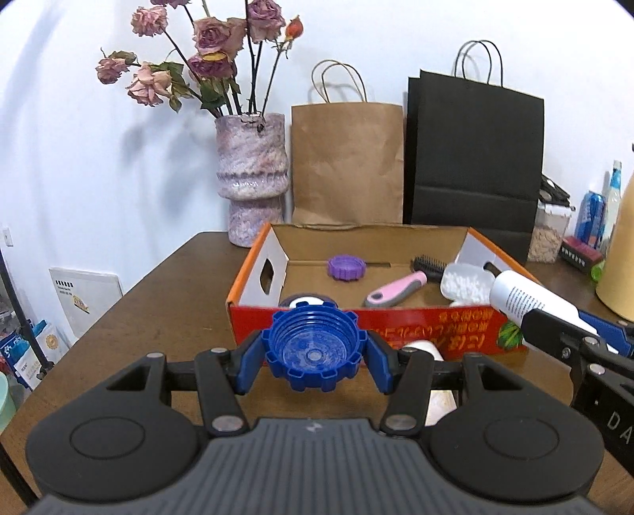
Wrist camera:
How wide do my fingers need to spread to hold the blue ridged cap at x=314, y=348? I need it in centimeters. about 4.7cm
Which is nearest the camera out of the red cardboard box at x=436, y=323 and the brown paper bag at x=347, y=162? the red cardboard box
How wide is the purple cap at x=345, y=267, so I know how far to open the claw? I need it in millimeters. about 56mm
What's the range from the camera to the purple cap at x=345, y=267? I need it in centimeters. about 41.8cm
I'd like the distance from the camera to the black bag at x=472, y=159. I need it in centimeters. about 42.9cm
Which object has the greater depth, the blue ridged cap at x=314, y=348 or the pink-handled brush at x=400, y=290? the pink-handled brush
